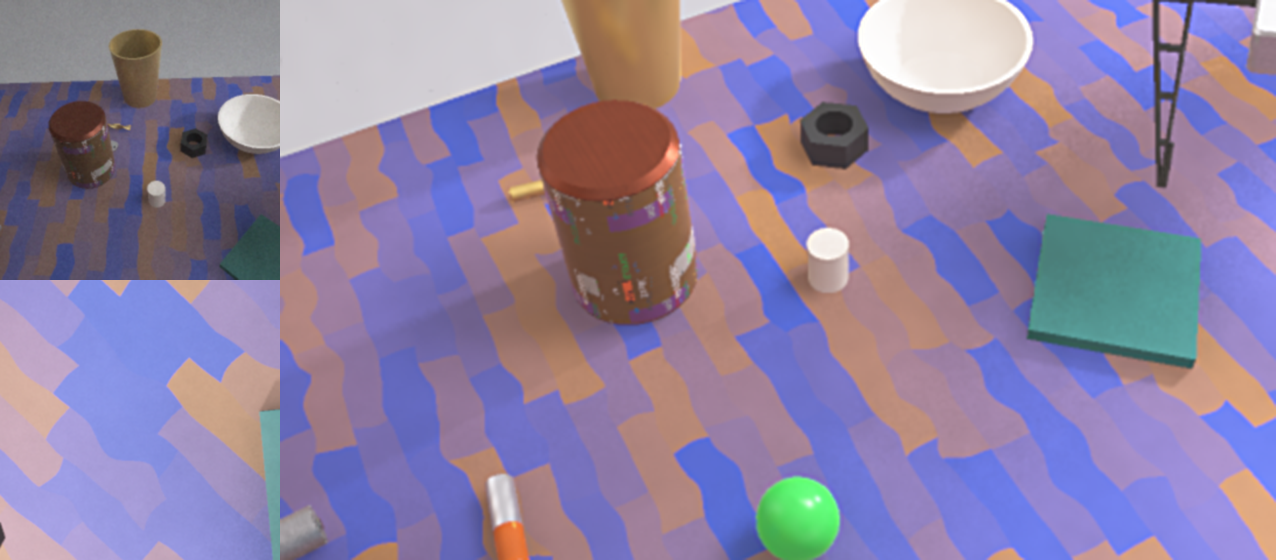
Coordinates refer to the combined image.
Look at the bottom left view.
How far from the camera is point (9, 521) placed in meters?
0.251

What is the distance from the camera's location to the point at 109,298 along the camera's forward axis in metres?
0.226

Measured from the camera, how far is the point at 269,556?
8.30 inches

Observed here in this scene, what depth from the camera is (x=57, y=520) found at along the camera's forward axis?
0.797 feet

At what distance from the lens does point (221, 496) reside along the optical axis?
216 mm

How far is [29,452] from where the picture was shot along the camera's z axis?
24.5 cm

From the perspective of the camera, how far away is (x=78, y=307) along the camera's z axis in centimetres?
23.1

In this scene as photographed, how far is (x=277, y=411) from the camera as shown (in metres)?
0.197
